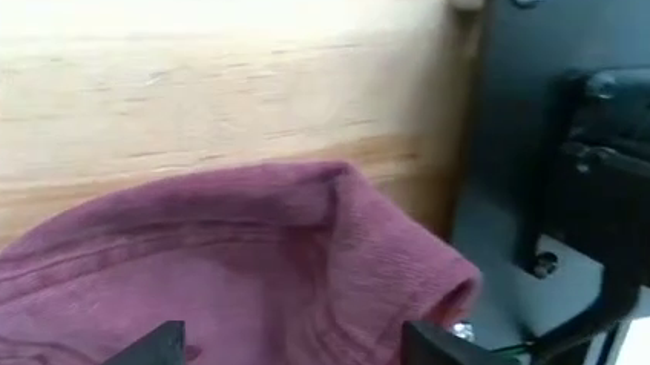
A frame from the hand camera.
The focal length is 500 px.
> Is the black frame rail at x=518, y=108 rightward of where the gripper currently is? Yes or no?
yes
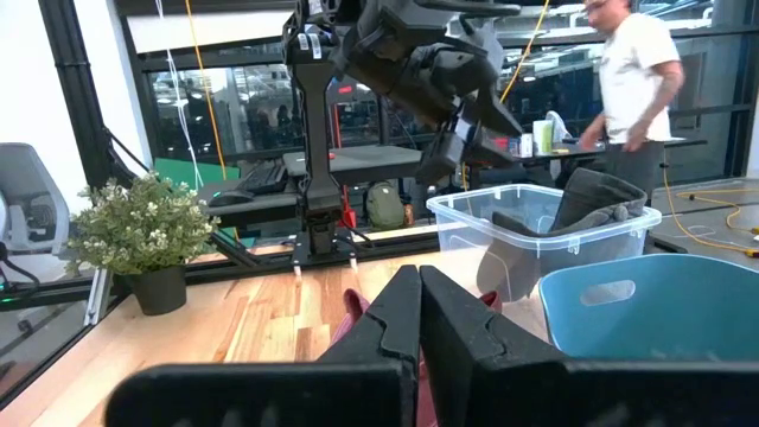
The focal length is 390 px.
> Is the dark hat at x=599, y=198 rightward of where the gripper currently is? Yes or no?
yes
